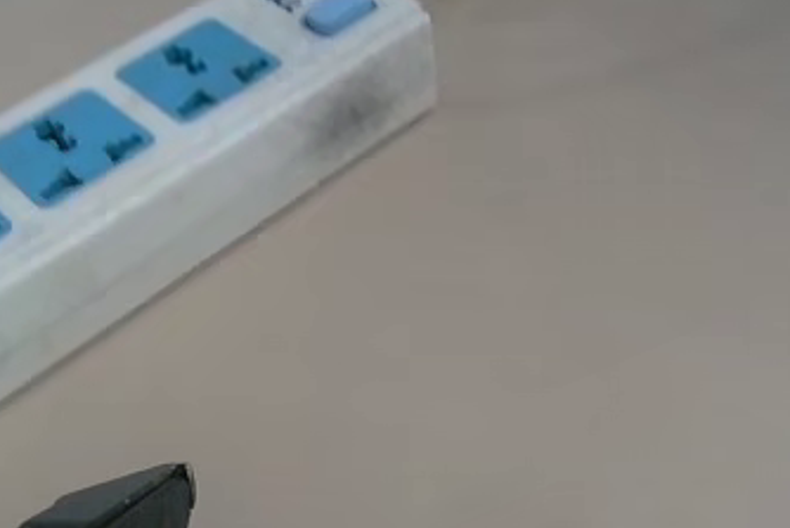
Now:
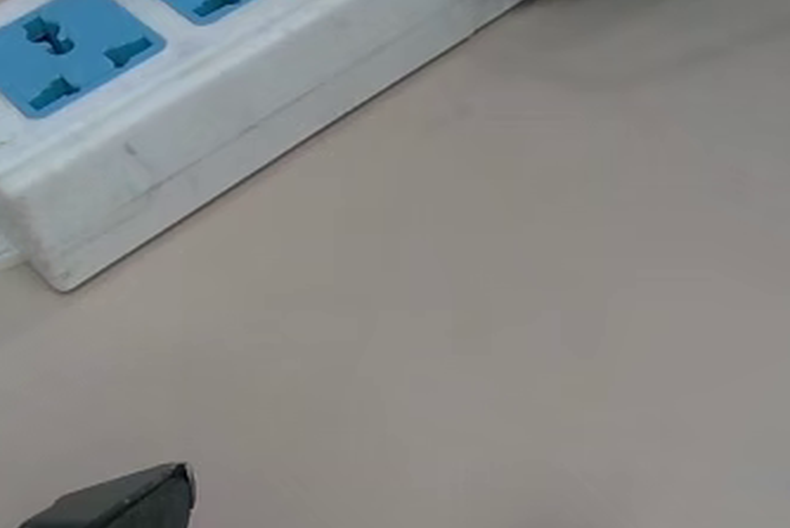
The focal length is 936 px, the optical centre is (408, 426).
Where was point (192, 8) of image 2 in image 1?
[39, 190]
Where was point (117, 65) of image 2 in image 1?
out of view
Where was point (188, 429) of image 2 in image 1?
out of view
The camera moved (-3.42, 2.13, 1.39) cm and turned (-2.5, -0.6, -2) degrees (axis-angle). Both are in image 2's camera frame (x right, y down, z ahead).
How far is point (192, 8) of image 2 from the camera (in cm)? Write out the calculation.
Match in image 1: (39, 190)
Lens distortion: small
With the camera's turn undone = (39, 190) rotated by (2.5, 0.6, 2) degrees = (55, 134)
Disparity in x = 55 − 192 = -137 px
Pixels from centre = 55 − 408 = -353 px
Depth = (focal length × move right − pixels from centre × move ahead) / disparity = (936 × (-3.42) − (-353) × 1.39) / (-137) = (-3201.12 − (-490.67)) / (-137) = -2710.45 / (-137) = 19.8 cm
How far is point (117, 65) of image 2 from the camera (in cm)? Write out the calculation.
Match in image 1: out of view, so can't triangulate
Depth by eye ≈ 18.9 cm
